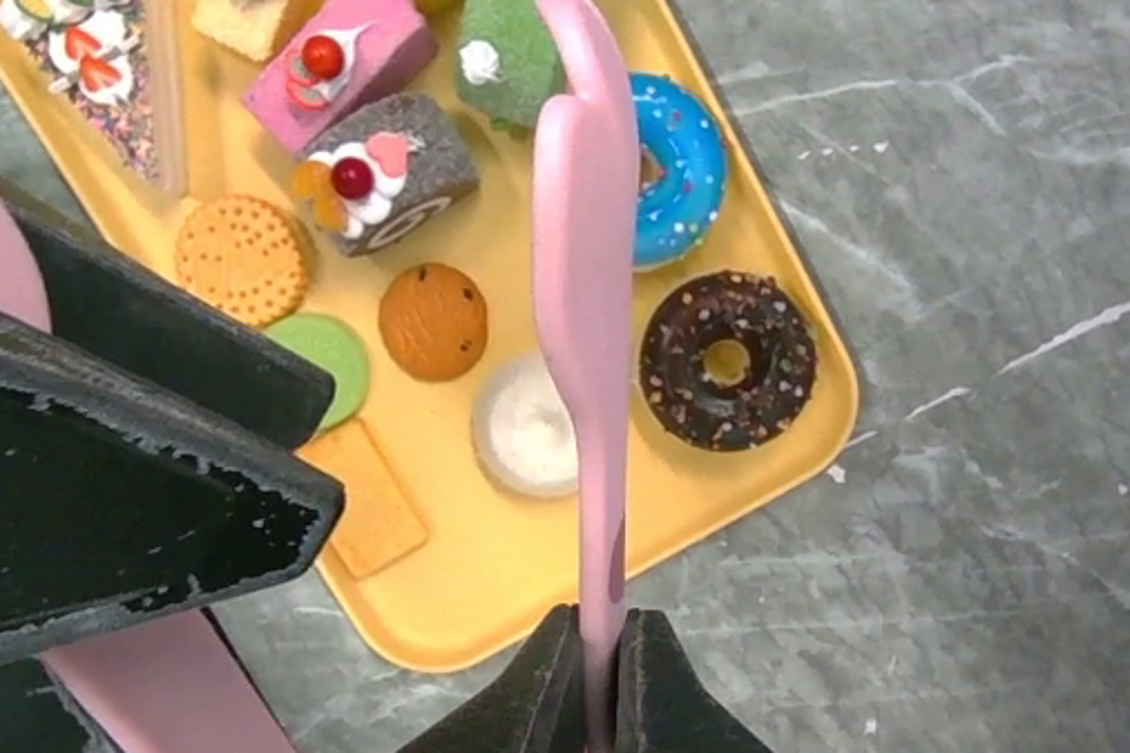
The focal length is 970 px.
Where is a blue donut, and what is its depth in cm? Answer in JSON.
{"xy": [680, 204], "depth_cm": 34.2}
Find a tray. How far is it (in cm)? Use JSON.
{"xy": [454, 604], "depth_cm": 39.7}
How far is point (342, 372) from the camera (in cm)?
37.2
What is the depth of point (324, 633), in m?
0.400
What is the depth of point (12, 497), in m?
0.099
